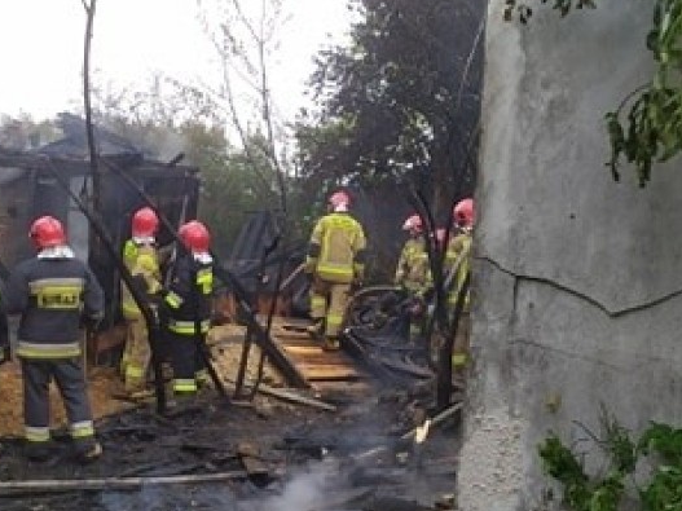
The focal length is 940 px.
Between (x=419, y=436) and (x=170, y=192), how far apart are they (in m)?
6.73

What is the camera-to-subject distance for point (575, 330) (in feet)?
10.6

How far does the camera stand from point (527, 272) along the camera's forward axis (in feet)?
11.3

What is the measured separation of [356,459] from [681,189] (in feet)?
18.5

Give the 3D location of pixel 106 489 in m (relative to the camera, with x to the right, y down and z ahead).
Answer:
(-1.84, 1.84, 7.24)

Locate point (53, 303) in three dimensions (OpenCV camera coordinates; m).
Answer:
(-2.53, 0.42, 8.21)

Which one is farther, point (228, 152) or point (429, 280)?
point (228, 152)

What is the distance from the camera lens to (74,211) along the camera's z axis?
1340 cm

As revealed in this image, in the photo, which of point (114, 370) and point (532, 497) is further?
point (114, 370)

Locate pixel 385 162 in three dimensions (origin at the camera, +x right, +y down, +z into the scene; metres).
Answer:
(0.80, -1.70, 17.42)

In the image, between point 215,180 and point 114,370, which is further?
point 215,180

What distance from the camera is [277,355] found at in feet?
37.8

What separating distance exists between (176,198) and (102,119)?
14070 mm

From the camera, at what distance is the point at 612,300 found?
10.1 feet

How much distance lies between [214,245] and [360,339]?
6.36 m

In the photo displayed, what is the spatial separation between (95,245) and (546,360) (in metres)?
8.92

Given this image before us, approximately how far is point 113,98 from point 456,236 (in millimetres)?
19810

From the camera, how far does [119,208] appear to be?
38.1ft

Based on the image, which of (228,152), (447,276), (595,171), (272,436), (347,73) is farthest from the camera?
(228,152)

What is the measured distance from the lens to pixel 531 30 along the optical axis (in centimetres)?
347

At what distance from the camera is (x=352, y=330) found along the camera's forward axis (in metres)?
13.8

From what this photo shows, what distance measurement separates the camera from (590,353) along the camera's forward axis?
3.18m

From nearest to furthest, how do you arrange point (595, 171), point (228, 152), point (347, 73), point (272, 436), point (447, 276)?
point (595, 171) < point (272, 436) < point (447, 276) < point (347, 73) < point (228, 152)
